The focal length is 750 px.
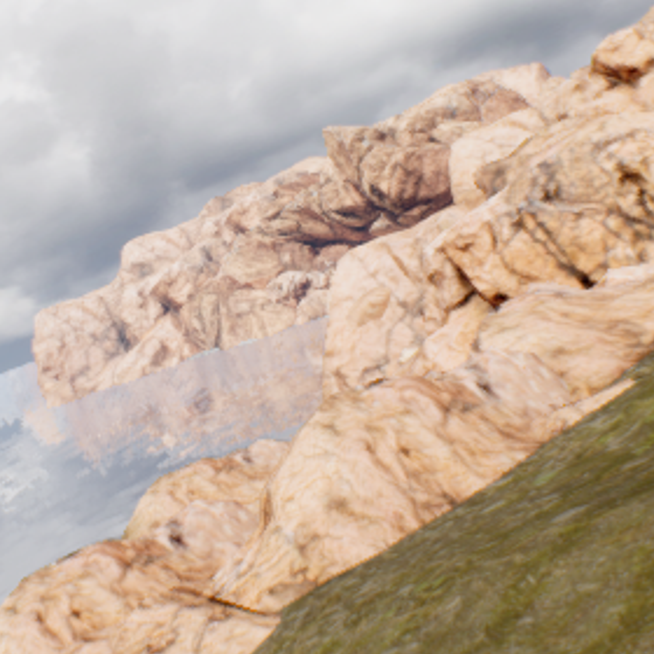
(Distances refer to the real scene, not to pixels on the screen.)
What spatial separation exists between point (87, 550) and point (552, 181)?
51523 mm

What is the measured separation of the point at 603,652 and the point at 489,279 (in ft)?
202

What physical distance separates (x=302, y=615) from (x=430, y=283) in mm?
59599

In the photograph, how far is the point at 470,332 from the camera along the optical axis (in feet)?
251

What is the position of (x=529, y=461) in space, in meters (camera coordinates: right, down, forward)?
(7.49, 5.01, 32.75)

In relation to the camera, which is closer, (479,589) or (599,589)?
(599,589)

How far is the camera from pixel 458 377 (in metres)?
40.0

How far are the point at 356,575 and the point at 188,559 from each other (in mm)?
12614

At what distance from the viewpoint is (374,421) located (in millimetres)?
34368

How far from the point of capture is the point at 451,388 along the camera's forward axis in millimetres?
37956

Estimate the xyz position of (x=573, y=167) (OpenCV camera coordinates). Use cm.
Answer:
(2035, -1429, 6848)

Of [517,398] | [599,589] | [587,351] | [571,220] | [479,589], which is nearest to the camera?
[599,589]

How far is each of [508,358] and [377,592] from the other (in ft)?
70.2

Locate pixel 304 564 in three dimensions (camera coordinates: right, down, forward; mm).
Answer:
(-1235, 8840, 30385)

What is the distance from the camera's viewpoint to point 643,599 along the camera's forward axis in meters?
14.3

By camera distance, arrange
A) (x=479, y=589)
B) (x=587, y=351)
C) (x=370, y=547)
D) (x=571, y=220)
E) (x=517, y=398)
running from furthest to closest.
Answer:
(x=571, y=220), (x=587, y=351), (x=517, y=398), (x=370, y=547), (x=479, y=589)

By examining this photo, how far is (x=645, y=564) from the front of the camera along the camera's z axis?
15.4 m

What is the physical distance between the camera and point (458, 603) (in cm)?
1832

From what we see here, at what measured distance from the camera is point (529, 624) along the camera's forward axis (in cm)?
1570

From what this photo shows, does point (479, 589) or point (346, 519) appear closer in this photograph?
point (479, 589)

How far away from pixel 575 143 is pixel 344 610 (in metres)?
55.5

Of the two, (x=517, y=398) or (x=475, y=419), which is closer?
(x=475, y=419)

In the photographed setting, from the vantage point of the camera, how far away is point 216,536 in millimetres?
39514
